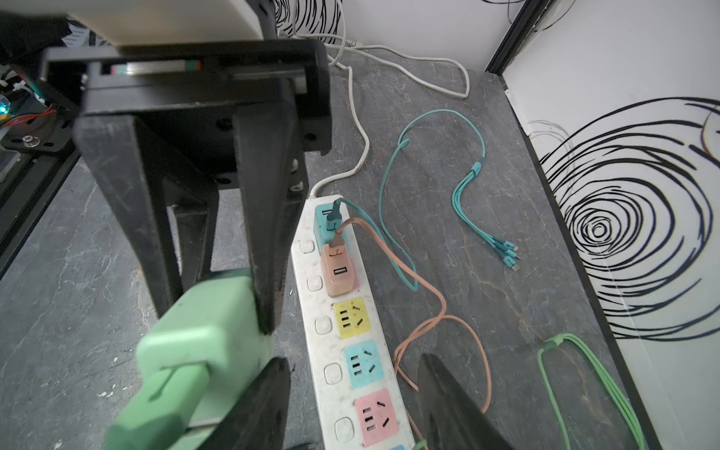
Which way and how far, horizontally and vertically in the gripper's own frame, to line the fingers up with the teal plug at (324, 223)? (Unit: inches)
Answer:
1.2 to the left, then 1.0 down
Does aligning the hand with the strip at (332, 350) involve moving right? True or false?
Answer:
False
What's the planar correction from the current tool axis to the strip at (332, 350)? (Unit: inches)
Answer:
0.9 to the left, then 5.0 down
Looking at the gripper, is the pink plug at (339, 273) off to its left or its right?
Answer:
left
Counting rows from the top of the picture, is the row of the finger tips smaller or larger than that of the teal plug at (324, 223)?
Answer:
Larger
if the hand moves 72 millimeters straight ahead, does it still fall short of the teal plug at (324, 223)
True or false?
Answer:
True
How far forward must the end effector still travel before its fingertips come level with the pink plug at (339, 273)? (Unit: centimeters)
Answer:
13.2
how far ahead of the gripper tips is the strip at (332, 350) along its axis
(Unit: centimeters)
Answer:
10.8
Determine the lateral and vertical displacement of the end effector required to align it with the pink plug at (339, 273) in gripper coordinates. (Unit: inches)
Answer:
0.6 to the left, then 2.3 down
